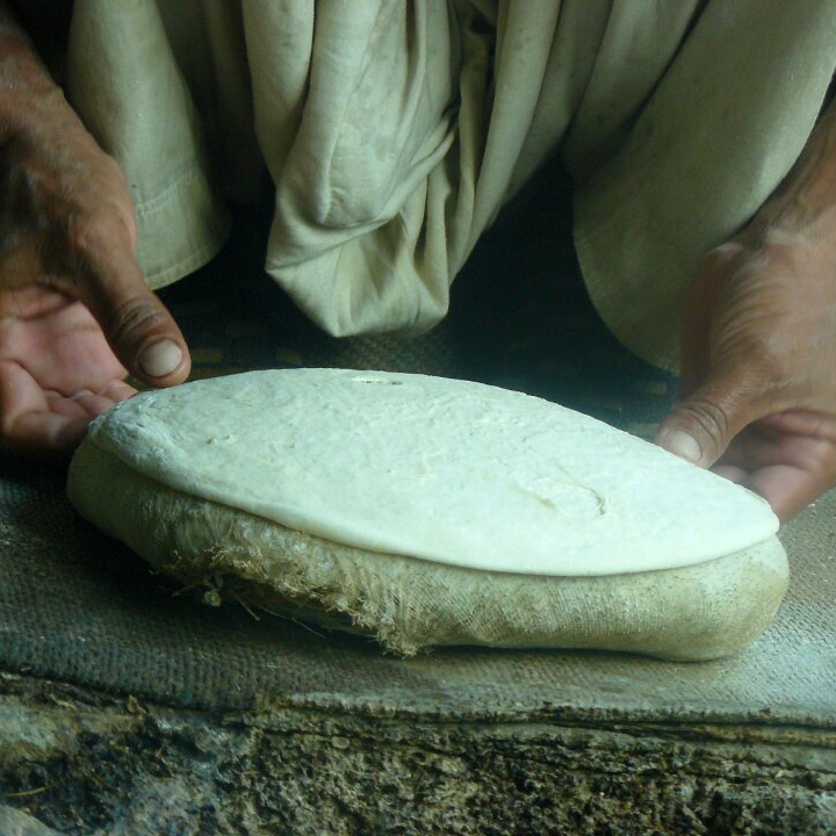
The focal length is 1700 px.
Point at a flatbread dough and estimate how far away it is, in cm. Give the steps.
Pixel: (434, 514)
Edge pixels: (80, 456), (783, 573)
Span in the image = √((783 − 80)² + (573 − 456)²) = 713 px
True span ≈ 31.0 cm
Depth = focal length × true span ÷ span in the image = 1700 × 31.0 ÷ 713 = 73.9 cm
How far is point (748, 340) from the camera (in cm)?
95.2
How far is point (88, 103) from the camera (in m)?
0.958
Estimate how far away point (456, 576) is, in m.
0.720
